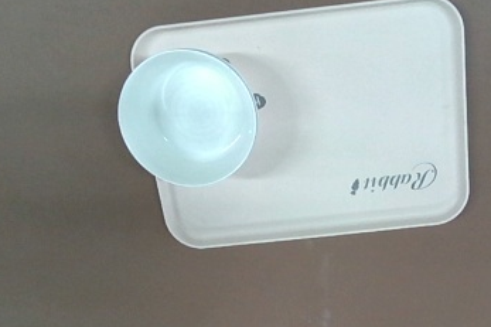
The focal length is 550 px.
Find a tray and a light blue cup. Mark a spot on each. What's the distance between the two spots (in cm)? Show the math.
Tray: pixel (360, 150), depth ≈ 54.0 cm
Light blue cup: pixel (187, 113), depth ≈ 51.3 cm
Offset across the image ≈ 16.6 cm
Depth offset = 54.0 - 51.3 = 2.7 cm
Distance = √(offset across the image² + depth offset²) = √(16.6² + 2.7²) = 16.8 cm
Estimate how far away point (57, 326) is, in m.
0.611
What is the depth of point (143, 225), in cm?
57.0
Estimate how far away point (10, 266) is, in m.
0.586
